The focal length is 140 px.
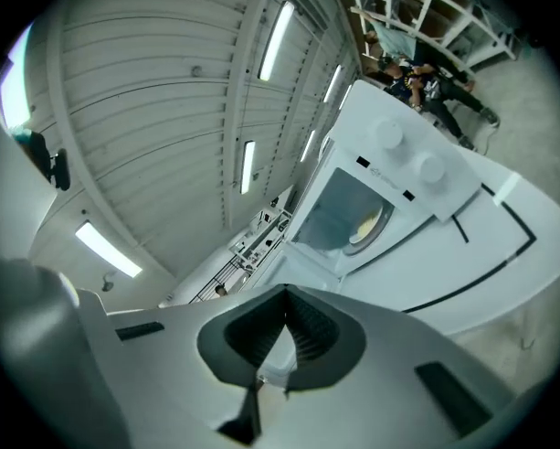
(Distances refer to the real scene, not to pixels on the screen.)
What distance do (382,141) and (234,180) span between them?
293.5 centimetres

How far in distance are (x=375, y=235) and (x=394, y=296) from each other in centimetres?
14.5

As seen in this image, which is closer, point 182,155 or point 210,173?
point 182,155

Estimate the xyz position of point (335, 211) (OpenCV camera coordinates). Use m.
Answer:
(0.233, -0.053, 0.552)

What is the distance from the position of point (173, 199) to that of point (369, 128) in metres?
2.46

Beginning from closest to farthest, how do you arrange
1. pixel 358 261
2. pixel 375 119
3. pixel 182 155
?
pixel 375 119, pixel 358 261, pixel 182 155

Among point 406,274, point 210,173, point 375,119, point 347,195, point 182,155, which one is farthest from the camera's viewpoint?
point 210,173

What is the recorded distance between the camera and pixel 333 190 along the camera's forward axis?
0.51m

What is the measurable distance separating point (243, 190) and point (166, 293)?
3028mm

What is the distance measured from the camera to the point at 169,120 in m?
1.08

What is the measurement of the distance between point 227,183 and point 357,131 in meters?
2.76

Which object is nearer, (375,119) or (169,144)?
(375,119)

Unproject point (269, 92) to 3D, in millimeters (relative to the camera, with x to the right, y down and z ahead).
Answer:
(-213, -2392, 1921)

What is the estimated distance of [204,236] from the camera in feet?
10.29

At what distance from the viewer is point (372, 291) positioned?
0.25 metres

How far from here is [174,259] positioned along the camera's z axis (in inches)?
99.02

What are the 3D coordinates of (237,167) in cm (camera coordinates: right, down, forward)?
(-86.5, -115.6, 264.4)

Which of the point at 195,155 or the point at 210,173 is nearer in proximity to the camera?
the point at 195,155

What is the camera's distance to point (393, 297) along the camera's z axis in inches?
7.42

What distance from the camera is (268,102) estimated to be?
209.3 cm

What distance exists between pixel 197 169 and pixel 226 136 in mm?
684

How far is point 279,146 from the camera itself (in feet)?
11.29

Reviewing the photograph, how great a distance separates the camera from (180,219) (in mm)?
2183
